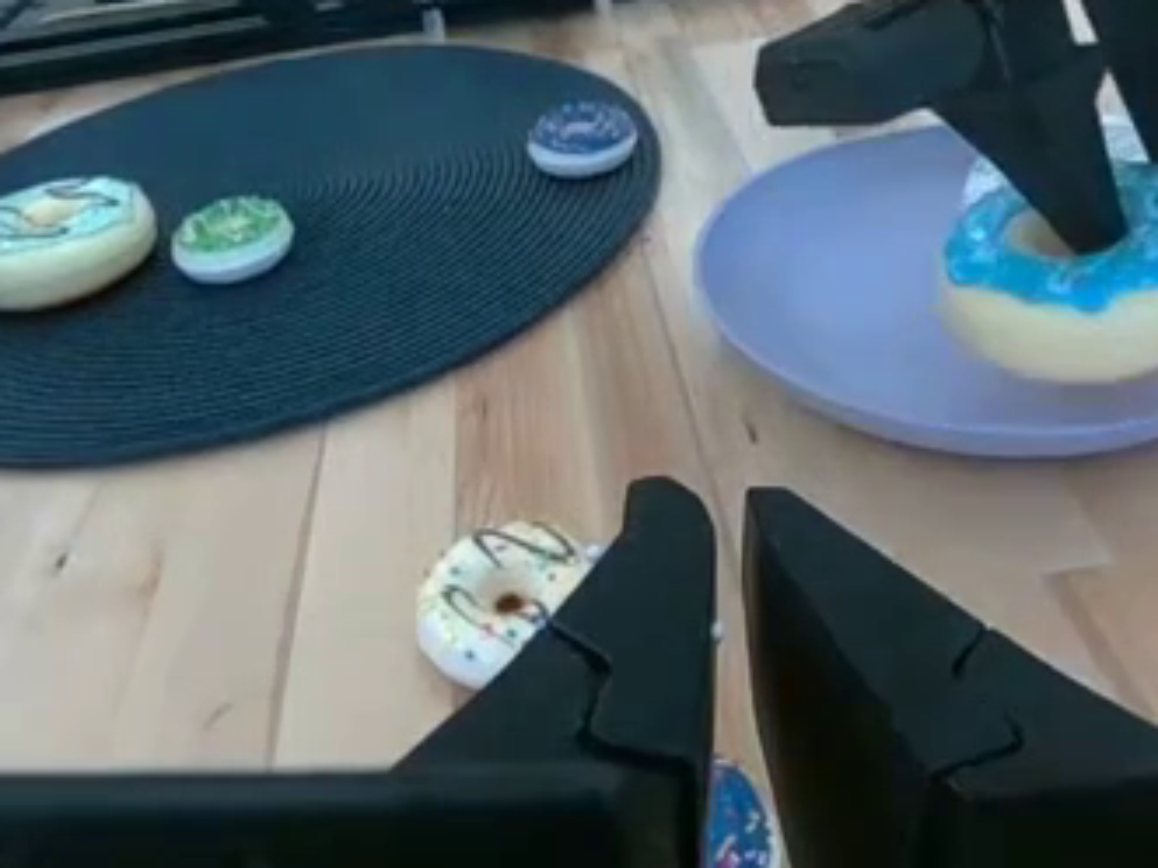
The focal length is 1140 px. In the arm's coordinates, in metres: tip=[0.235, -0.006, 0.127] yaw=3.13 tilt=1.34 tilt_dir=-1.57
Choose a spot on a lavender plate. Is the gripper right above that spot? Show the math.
Lavender plate: at (816, 243)
Spot straight below the gripper: below the image
Error right in the image: about 0.055 m
Error up in the image: about 0.294 m
Image right, in the arm's axes = (cos(yaw), sin(yaw)) = (cos(3.13), sin(3.13)) = (-1.000, 0.012)
Image up, in the arm's axes = (-sin(yaw), cos(yaw)) = (-0.012, -1.000)
Move = error right * image right + error up * image up = 0.055 * (-1.000, 0.012) + 0.294 * (-0.012, -1.000) = (-0.059, -0.293) m
New position = tip + move = (0.235, -0.006) + (-0.059, -0.293) = (0.176, -0.299) m
Distance to move = sqrt((-0.059)^2 + (-0.293)^2) = 0.299 m
Lined up (within 0.02 m)? 0.299 >= 0.02, so no
